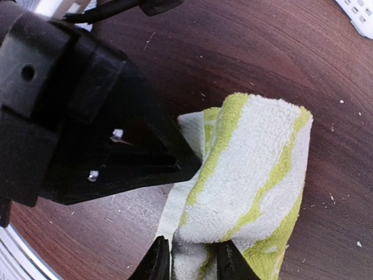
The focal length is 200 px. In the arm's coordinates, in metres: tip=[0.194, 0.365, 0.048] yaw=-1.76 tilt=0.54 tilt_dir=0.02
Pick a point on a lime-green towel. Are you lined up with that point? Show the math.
Lime-green towel: pixel (256, 157)
Going straight down, the gripper lands at: (192, 244)
Gap right in the image ≈ 0.028 m
Gap up in the image ≈ 0.044 m
Image right, in the arm's axes = (cos(yaw), sin(yaw)) = (cos(-1.76), sin(-1.76)) = (-0.188, -0.982)
Image up, in the arm's axes = (-sin(yaw), cos(yaw)) = (0.982, -0.188)
Move = gap right * image right + gap up * image up = 0.028 * (-0.188, -0.982) + 0.044 * (0.982, -0.188) = (0.038, -0.036) m
New position = tip + move = (0.194, 0.365) + (0.038, -0.036) = (0.232, 0.329) m
Length of the move = sqrt(0.038^2 + (-0.036)^2) = 0.052 m
Lined up (within 0.02 m)? 0.052 >= 0.02, so no
